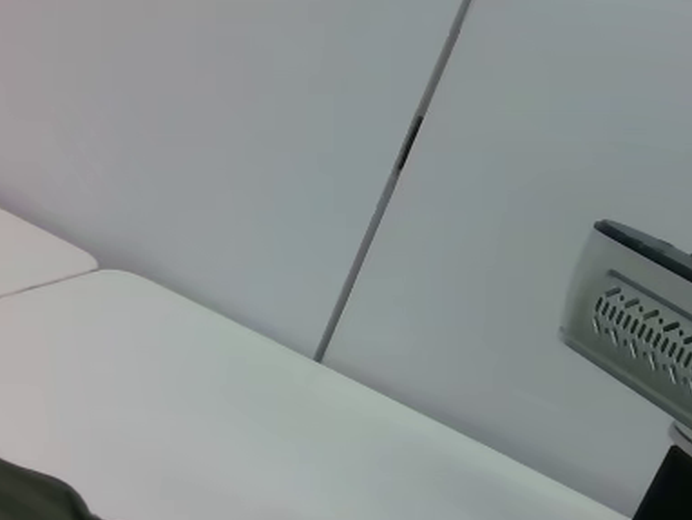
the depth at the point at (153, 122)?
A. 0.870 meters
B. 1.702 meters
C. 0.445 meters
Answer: A
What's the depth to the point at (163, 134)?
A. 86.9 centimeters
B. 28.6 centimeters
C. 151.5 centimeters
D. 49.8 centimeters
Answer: A
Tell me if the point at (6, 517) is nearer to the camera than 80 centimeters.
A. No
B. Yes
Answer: B
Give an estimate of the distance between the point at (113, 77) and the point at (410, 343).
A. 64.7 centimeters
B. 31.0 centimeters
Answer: B
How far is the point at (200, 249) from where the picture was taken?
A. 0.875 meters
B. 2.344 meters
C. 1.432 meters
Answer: A
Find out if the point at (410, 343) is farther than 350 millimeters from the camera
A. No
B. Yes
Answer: B
